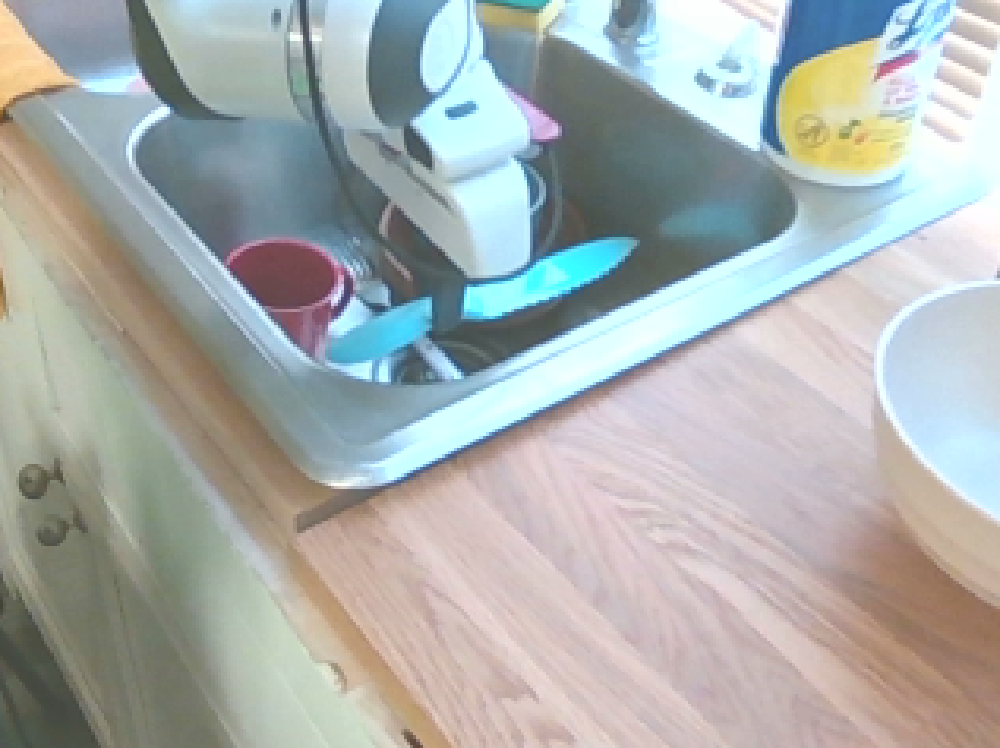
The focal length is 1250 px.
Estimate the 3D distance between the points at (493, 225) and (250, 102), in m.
0.17
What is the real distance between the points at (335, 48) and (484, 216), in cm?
16.0
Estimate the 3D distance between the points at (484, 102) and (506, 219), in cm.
7.2
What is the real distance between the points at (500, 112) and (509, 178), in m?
0.04
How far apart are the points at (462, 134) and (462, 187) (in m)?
0.03
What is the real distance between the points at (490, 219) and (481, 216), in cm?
0.7
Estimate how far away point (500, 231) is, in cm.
75.4
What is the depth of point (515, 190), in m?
0.75
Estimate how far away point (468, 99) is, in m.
0.75
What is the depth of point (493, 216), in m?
0.75
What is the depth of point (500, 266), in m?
0.77
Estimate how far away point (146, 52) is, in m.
0.69
